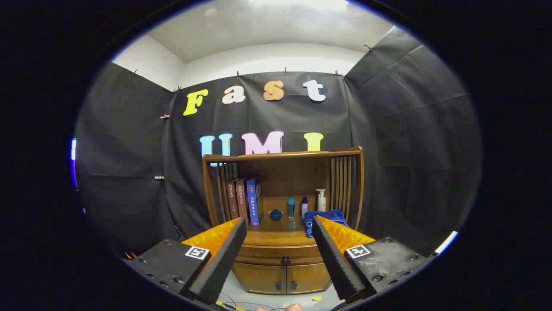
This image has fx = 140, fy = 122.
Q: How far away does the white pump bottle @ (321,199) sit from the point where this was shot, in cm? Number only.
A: 71.2
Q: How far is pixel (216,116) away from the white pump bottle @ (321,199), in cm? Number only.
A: 113.5
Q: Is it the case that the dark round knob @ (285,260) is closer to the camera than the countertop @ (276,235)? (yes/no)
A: Yes.
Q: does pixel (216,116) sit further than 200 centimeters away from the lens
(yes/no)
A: No.
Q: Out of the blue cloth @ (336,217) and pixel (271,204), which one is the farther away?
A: pixel (271,204)
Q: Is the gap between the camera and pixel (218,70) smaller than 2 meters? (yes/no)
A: Yes.
